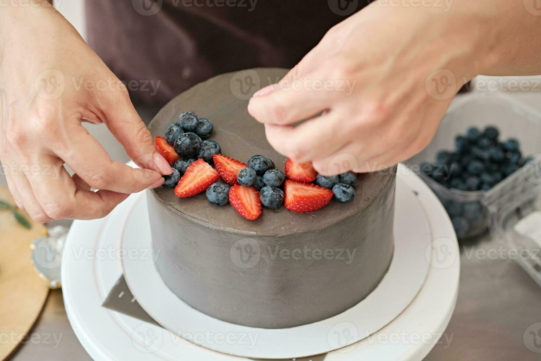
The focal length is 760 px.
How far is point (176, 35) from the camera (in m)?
0.738
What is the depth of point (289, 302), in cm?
54.2
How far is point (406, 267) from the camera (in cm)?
60.1
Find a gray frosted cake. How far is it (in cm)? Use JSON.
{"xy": [273, 242], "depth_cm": 50.9}
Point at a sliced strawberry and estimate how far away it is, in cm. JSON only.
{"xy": [306, 196], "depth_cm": 51.4}
